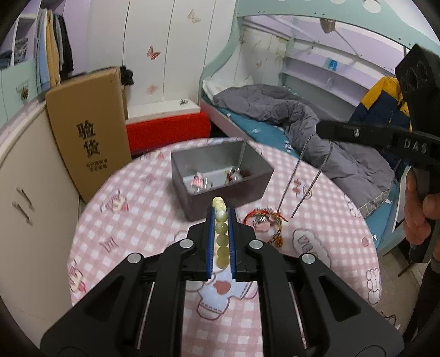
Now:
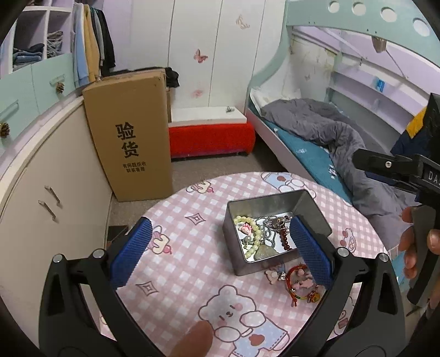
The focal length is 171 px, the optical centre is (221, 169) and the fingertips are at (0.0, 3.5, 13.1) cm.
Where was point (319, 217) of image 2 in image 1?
[260, 160]
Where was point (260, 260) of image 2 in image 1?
[204, 192]
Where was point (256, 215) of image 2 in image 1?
[203, 169]
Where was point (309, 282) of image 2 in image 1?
[266, 226]
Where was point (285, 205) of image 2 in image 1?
[229, 159]
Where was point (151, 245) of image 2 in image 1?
[111, 204]
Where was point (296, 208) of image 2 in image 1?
[241, 163]
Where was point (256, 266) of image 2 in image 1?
[202, 203]
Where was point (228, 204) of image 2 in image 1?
[172, 156]
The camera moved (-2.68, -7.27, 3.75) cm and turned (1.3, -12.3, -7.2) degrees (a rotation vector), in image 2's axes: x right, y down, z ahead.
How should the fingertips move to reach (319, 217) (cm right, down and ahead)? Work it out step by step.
In image 1: (260, 160)
Lens distortion: too large to triangulate
Depth: about 23.1 cm
Right of the camera: about 15.6 cm
Down from the camera: about 7.5 cm
From the fingertips = (right, down, depth) - fingertips = (15.6, 7.5, 23.1) - (0.0, 3.5, 13.1) = (15.6, 4.0, 10.0) cm
Between the fingers? no
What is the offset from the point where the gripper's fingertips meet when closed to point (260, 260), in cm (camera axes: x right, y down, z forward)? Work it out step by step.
In image 1: (204, 192)
Lens distortion: too large to triangulate
Depth: about 17.1 cm
Right of the camera: about 4.4 cm
Down from the camera: about 10.4 cm
From the fingertips = (right, down, depth) - fingertips = (4.4, 10.4, 17.1) - (0.0, 3.5, 13.1) = (4.4, 6.9, 4.0) cm
Between the fingers? no
